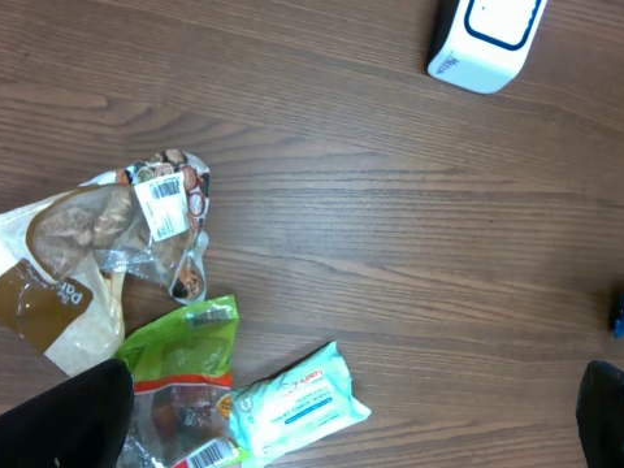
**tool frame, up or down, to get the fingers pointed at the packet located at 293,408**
Down

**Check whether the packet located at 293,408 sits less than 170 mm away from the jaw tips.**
No

